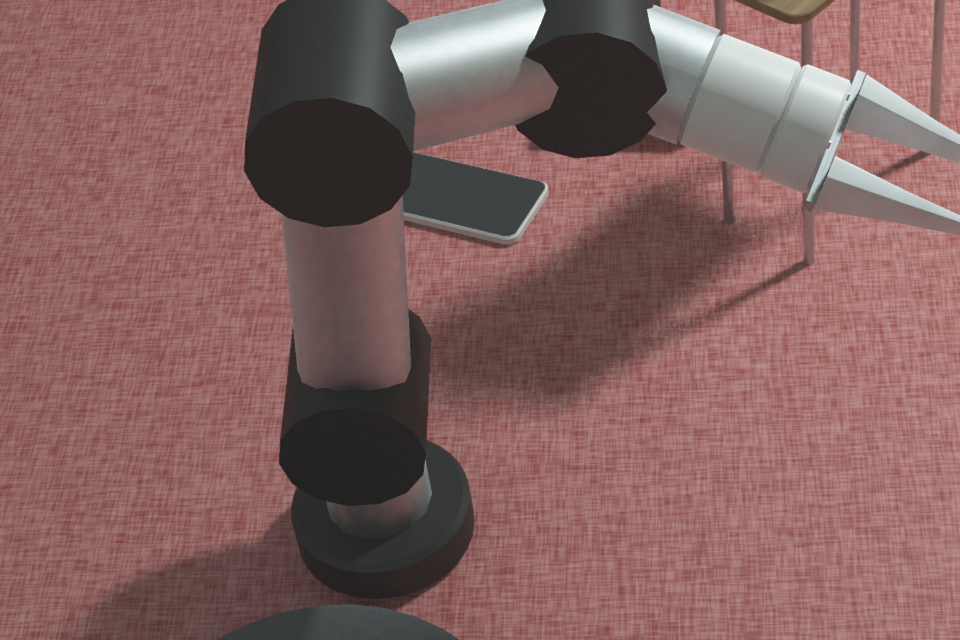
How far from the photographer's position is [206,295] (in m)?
1.596

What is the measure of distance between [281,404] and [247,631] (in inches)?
8.47

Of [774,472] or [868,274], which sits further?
[868,274]

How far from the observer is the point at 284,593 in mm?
1384

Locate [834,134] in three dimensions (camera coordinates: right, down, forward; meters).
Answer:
(0.201, -0.105, 1.202)

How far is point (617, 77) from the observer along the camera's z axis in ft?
3.864

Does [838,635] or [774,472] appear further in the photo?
[774,472]

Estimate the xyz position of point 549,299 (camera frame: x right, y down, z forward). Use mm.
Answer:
(51, -15, 1550)

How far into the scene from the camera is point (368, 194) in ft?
3.729

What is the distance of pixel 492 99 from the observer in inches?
45.86

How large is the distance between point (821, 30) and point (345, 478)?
2.157ft

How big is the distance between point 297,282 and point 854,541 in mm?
406

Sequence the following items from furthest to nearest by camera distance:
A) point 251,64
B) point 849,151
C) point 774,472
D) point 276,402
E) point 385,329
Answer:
point 251,64
point 849,151
point 276,402
point 774,472
point 385,329

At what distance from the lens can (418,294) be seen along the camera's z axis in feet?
5.151

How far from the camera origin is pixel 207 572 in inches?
55.30

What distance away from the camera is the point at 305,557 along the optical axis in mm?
1381

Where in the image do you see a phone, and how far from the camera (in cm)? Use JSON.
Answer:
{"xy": [471, 199], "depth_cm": 162.6}

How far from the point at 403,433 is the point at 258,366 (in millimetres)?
291
